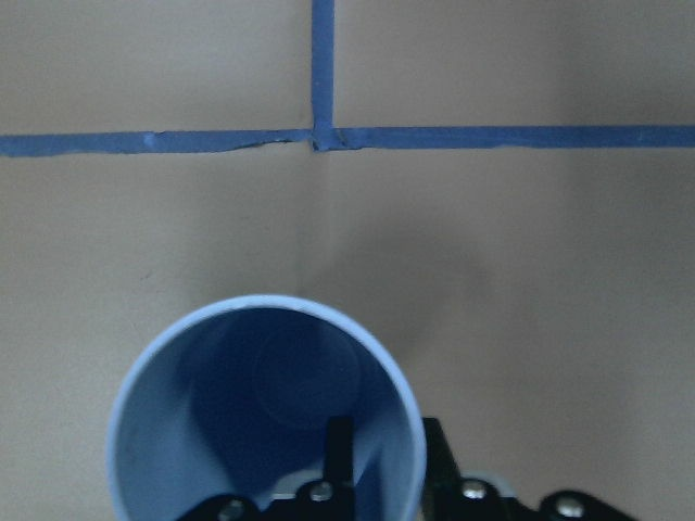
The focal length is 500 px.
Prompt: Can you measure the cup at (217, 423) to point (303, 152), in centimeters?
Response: 11.9

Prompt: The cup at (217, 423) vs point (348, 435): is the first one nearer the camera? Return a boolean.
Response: false

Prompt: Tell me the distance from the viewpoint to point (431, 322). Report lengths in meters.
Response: 0.224

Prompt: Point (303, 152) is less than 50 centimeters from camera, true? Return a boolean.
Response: true

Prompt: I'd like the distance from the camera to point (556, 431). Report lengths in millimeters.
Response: 224

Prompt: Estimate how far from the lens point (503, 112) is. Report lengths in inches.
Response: 8.7

